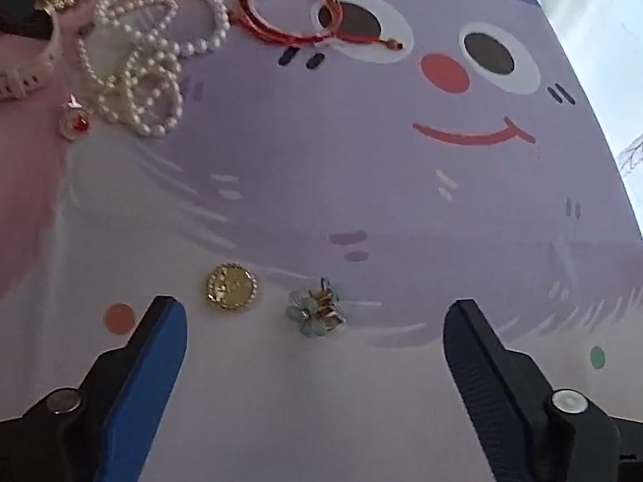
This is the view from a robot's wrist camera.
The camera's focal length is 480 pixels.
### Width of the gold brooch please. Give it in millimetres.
20 mm

